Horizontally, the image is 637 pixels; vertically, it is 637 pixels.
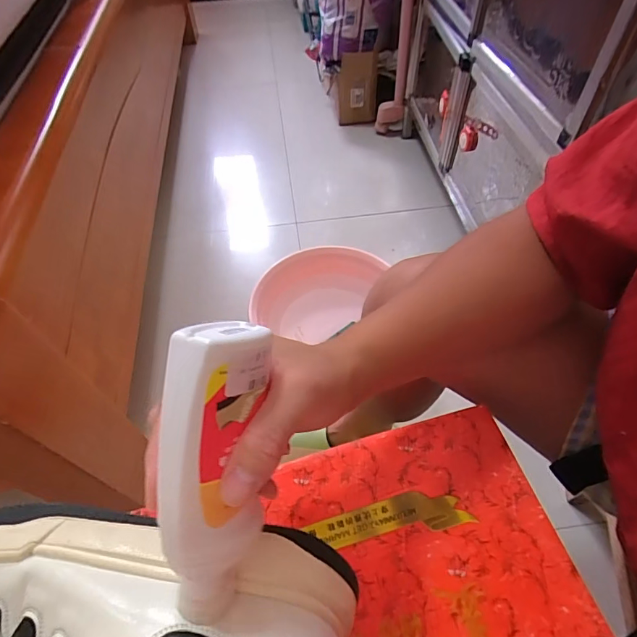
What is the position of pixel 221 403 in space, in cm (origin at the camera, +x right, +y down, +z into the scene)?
(-3.9, 3.4, 16.8)

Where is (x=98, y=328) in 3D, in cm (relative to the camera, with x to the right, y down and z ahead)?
(-34.6, 1.5, 66.3)

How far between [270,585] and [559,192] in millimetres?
288

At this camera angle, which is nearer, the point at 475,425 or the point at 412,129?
the point at 475,425

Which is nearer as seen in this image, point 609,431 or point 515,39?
point 609,431

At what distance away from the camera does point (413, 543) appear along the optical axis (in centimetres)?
29.3

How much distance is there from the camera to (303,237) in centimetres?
123.3

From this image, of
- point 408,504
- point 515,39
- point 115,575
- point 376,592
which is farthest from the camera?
point 515,39

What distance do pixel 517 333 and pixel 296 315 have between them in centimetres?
65.6

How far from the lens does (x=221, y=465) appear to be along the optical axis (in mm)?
173

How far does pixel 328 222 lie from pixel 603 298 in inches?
36.48

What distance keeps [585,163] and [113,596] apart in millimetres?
374

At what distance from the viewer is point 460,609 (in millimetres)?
270

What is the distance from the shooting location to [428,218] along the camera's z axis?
1184 mm

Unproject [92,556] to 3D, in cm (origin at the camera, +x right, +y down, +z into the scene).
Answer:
(-11.8, 12.4, 22.0)

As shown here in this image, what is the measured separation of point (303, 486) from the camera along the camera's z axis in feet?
1.038

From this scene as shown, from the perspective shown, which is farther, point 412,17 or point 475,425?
point 412,17

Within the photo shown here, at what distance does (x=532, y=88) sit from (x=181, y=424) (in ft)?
2.397

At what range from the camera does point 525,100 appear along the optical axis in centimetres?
65.8

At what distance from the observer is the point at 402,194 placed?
127.5 centimetres

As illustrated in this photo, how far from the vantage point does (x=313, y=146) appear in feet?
4.716

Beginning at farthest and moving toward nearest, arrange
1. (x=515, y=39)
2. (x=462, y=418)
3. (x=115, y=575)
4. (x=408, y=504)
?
1. (x=515, y=39)
2. (x=462, y=418)
3. (x=408, y=504)
4. (x=115, y=575)

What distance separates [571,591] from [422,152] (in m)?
1.307
